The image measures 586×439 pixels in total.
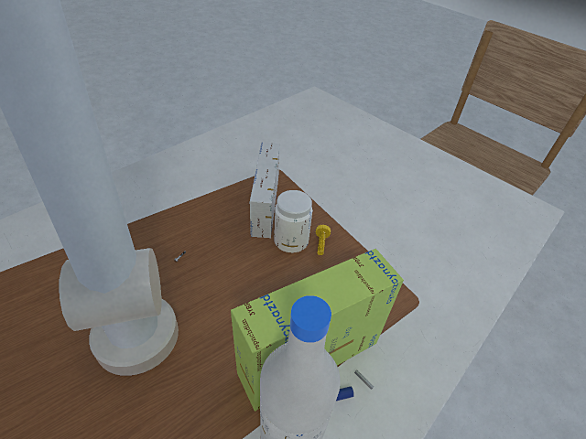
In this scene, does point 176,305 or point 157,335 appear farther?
point 176,305

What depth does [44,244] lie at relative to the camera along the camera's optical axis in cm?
70.6

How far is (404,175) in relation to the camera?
0.91 meters

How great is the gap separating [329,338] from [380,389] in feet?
0.46

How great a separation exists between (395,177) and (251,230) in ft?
1.25

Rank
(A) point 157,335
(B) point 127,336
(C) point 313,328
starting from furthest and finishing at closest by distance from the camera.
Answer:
(A) point 157,335 > (B) point 127,336 > (C) point 313,328

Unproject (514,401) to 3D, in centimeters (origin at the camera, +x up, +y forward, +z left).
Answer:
(-59.1, 122.2, -72.0)

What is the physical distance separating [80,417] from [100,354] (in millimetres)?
77

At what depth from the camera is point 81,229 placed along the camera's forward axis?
398 millimetres

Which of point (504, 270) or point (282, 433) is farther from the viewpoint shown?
point (504, 270)

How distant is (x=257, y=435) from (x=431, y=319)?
326 millimetres

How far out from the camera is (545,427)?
1167 millimetres

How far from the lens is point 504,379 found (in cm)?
127.2

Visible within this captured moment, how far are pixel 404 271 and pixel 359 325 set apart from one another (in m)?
0.23

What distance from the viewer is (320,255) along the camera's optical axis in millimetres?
719

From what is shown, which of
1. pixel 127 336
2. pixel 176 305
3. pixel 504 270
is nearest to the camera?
pixel 127 336

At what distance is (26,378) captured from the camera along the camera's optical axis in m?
0.54

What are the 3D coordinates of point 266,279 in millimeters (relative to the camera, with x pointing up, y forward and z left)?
(-104, 675, 44)

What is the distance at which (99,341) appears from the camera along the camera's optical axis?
54.5 centimetres

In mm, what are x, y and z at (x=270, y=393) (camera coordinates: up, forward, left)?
(-155, 346, 20)

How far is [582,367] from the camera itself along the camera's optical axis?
4.312 ft

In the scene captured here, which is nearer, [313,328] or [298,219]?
[313,328]

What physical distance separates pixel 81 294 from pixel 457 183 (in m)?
0.79
